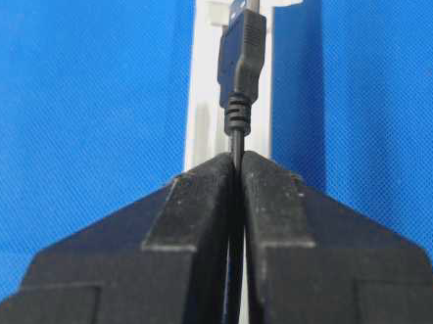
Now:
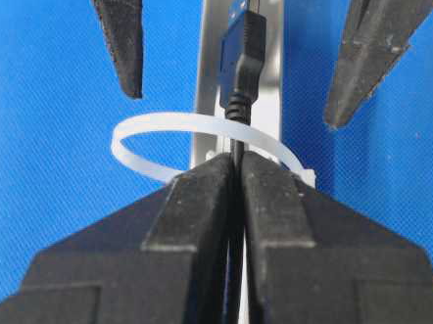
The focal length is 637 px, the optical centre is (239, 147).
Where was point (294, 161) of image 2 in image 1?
out of view
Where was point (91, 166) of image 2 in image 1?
[112, 5]
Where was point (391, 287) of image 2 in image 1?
on the gripper
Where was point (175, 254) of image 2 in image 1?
on the gripper
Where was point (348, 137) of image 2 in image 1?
out of view
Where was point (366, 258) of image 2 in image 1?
on the gripper
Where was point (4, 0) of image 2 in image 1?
out of view
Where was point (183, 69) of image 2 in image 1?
out of view
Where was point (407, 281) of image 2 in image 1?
on the gripper
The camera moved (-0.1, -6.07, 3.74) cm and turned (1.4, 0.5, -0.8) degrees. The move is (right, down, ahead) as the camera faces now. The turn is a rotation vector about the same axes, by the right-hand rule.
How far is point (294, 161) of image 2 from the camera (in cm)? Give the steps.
In image 1: out of view, so can't triangulate
Depth: about 17.6 cm
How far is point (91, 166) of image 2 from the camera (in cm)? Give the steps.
In image 1: (112, 5)
Lens distortion: small
With the camera's turn undone = (112, 5) rotated by (-1.4, -0.5, 0.8) degrees = (109, 19)
Disparity in y = 19 - 166 = -147 px
Pixels from centre = 19 - 147 = -128 px
Depth = (focal length * move down - pixels from centre * move ahead) / disparity = (637 * (-6.07) - (-128) * 3.74) / (-147) = (-3866.59 - (-478.72)) / (-147) = -3387.87 / (-147) = 23.0 cm
